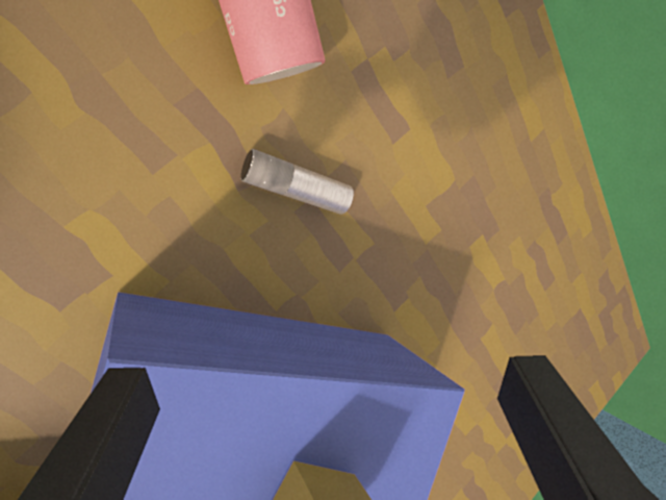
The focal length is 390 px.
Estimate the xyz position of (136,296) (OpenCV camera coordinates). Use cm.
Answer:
(-8.1, 1.9, 16.2)

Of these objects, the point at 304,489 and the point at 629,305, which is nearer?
the point at 304,489

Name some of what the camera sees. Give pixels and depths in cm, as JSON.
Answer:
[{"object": "box", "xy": [276, 402], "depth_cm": 13.2}, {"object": "battery", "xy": [296, 182], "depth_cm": 16.9}]

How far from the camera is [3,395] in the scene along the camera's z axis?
0.151 metres

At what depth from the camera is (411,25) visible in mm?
194

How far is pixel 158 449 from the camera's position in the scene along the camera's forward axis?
117 millimetres

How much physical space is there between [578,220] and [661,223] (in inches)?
91.26

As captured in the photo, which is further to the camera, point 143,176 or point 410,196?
point 410,196

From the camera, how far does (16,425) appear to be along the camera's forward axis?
6.09 inches

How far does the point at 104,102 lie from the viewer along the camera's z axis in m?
0.146

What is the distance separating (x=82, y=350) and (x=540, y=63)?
28.3cm

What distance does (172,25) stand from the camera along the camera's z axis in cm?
15.0

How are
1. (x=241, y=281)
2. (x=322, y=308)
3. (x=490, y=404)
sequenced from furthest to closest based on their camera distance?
1. (x=490, y=404)
2. (x=322, y=308)
3. (x=241, y=281)

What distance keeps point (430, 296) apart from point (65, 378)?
0.184m

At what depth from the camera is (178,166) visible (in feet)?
0.529

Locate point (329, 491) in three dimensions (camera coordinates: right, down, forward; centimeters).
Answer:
(-0.1, 8.0, 13.1)

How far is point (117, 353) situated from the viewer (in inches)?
4.36

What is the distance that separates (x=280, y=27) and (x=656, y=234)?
8.318 feet
